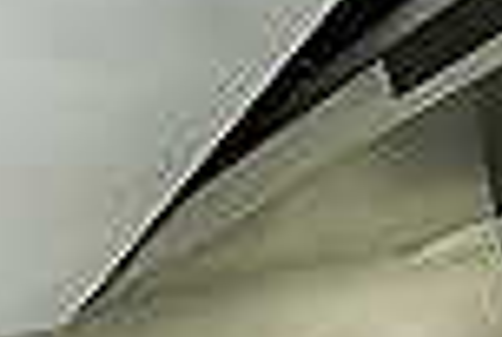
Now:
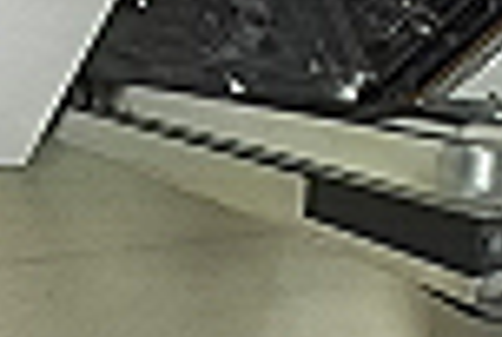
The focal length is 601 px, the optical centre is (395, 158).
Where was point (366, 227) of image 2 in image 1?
moved
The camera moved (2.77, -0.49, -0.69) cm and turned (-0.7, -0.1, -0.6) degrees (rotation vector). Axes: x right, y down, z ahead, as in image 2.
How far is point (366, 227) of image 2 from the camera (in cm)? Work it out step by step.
Same point in image 1: it moved, so can't triangulate
Depth: about 42.9 cm
